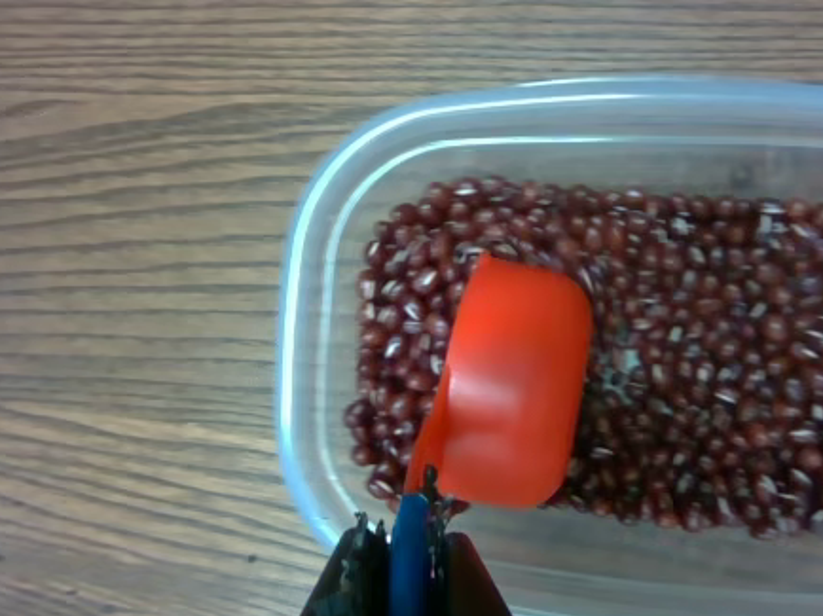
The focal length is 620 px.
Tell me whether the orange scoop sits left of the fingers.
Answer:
No
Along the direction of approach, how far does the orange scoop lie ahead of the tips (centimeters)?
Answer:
5 centimetres
